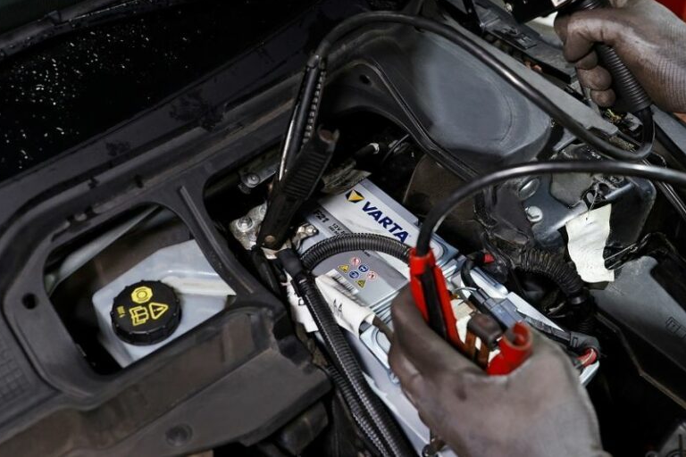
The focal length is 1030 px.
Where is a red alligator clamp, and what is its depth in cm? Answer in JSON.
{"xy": [447, 322], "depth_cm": 78.4}
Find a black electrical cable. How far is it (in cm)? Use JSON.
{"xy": [447, 33], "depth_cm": 84.9}
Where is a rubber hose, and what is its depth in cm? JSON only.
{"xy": [355, 245], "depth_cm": 91.2}
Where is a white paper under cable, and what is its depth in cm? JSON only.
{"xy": [590, 244], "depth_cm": 100.2}
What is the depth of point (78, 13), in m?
0.913
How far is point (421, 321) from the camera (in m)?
0.784
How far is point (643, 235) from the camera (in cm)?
106.6
